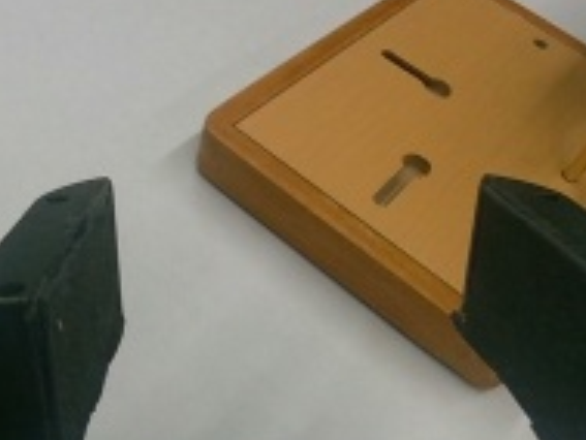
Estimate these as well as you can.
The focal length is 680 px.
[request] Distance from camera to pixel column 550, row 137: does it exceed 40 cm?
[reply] No
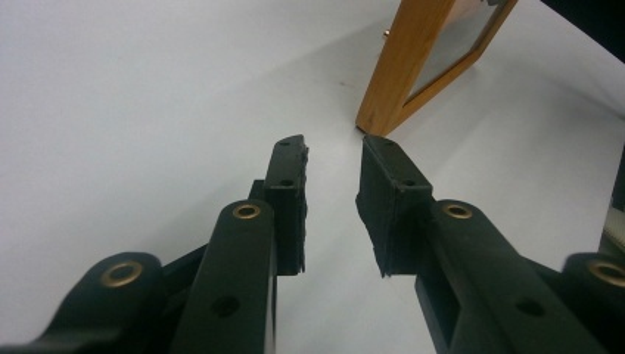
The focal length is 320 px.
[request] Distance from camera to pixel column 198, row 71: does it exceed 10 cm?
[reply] Yes
